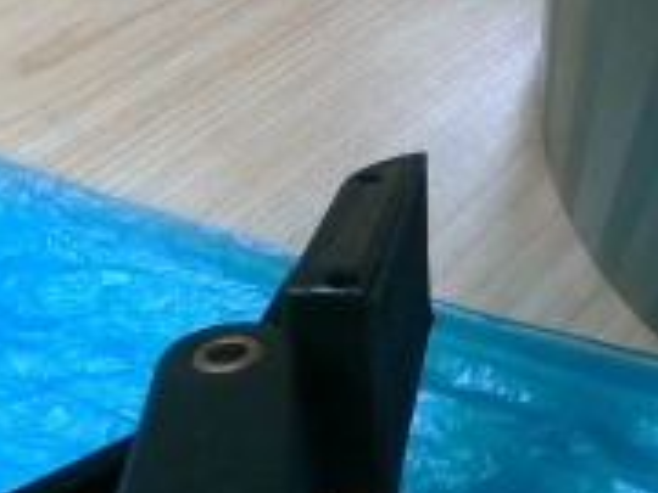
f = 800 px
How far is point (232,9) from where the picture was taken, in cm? 21.0 cm
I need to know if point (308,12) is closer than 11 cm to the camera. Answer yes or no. no
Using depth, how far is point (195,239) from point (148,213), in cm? 1.3 cm
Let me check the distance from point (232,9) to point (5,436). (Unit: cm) 11.1 cm
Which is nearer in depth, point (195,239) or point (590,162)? point (590,162)
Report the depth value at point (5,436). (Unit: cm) 17.3 cm
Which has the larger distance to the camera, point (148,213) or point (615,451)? point (148,213)
